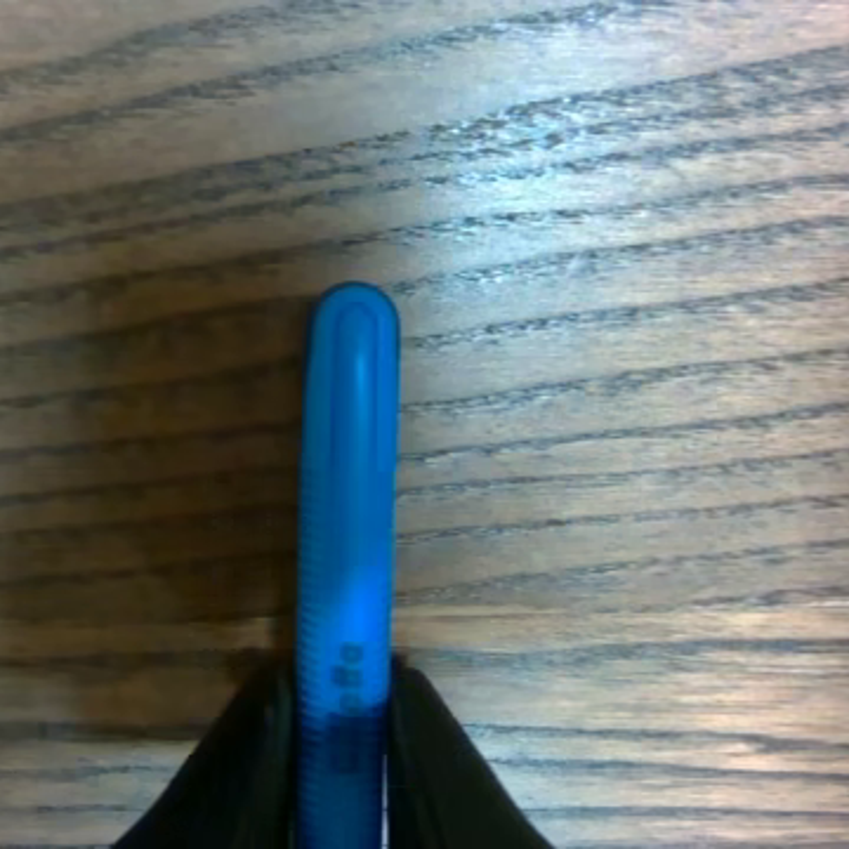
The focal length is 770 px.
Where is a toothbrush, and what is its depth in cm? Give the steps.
Location: (352, 345)
Edge pixels: (300, 565), (392, 567)
Size in pixels = √((392 - 300)² + (567 - 565)²) = 92 px
Real size ≈ 1.0 cm
Depth = focal length · real size / size in pixels = 770 · 1.0 / 92 = 8.4 cm
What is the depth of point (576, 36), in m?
0.086
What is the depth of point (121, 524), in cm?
9.3
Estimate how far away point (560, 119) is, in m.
0.088
